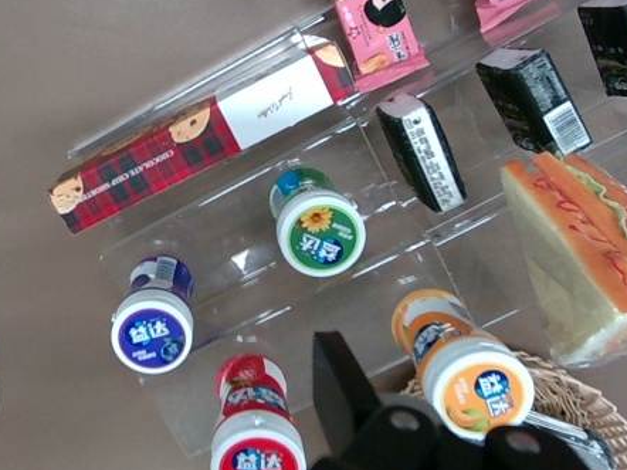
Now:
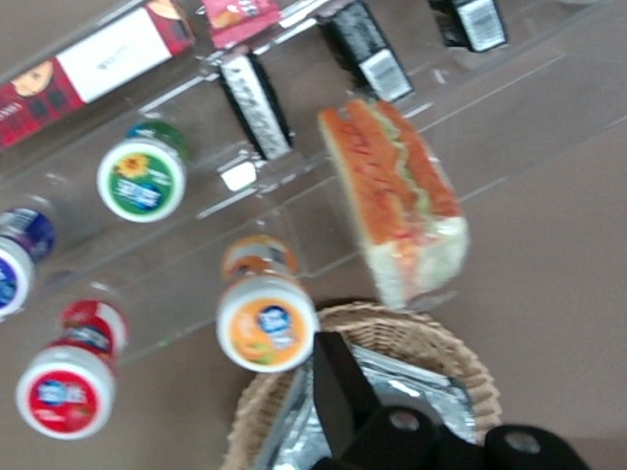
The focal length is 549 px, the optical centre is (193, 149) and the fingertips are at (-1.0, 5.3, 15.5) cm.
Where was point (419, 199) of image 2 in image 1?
out of view
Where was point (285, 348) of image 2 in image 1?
[501, 414]
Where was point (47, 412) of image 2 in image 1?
out of view
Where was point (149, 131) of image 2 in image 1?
[310, 180]
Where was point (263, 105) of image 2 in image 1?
[439, 156]
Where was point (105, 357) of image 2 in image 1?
[290, 418]
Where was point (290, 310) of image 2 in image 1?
[508, 374]
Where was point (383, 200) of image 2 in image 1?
[615, 263]
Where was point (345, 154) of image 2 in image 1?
[549, 210]
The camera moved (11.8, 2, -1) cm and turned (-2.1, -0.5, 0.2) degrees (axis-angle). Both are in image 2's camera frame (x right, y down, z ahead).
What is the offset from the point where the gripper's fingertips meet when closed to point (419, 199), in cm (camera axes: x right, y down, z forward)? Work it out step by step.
In image 1: out of view, so can't triangulate
Depth ≈ 27.9 cm
Right of the camera = (x - centre x) × depth / focal length = (419 - 193) × 27.9 / 549 = 11.5 cm
Down from the camera = (y - centre y) × depth / focal length = (199 - 149) × 27.9 / 549 = 2.5 cm
Offset = (right, down, depth) - fingertips = (11.5, 2.5, 27.9) - (-1.0, 5.3, 15.5) = (12.5, -2.8, 12.4) cm
Between the fingers? no
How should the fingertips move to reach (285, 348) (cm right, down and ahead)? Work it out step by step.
In image 1: (501, 414)
Lens distortion: small
Without the rotation = (501, 414) rotated by (2.1, 0.5, -0.2) degrees = (503, 390)
Shift in x = 503 - 285 = 218 px
Pixels from centre = 503 - 193 = 310 px
Depth = (focal length × move right - pixels from centre × move ahead) / shift = (549 × 11.8 - 310 × (-1)) / 218 = (6478.2 - (-310)) / 218 = 6788.2 / 218 = 31.1 cm
Right of the camera = (x - centre x) × depth / focal length = (285 - 193) × 31.1 / 549 = 5.2 cm
Down from the camera = (y - centre y) × depth / focal length = (348 - 149) × 31.1 / 549 = 11.3 cm
Offset = (right, down, depth) - fingertips = (5.2, 11.3, 31.1) - (-1.0, 5.3, 15.5) = (6.2, 6.0, 15.6) cm
Between the fingers? no
